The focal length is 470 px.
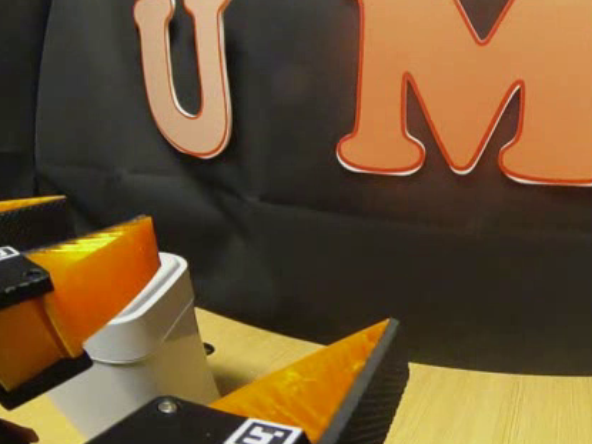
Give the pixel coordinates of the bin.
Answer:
(143, 351)

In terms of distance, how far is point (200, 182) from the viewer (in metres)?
0.749

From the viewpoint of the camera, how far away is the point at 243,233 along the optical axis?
737mm

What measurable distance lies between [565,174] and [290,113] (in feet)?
1.201

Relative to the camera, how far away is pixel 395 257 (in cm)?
60.3

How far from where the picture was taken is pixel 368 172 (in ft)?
1.857

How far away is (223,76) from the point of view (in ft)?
2.067

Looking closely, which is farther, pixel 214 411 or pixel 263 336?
pixel 263 336

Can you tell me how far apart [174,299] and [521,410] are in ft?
1.507

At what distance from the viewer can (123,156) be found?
2.758 feet

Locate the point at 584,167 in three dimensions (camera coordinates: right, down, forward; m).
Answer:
(0.314, -0.060, 0.425)

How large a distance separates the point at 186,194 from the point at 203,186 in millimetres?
47

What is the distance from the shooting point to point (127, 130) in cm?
81.2

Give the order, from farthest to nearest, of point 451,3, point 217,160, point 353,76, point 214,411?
point 217,160
point 353,76
point 451,3
point 214,411

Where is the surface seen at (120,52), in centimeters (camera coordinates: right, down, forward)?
(-35.7, -31.0, 76.4)

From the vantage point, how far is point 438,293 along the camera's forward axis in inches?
23.49

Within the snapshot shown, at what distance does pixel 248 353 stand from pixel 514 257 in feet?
1.549

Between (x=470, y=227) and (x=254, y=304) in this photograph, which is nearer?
(x=470, y=227)
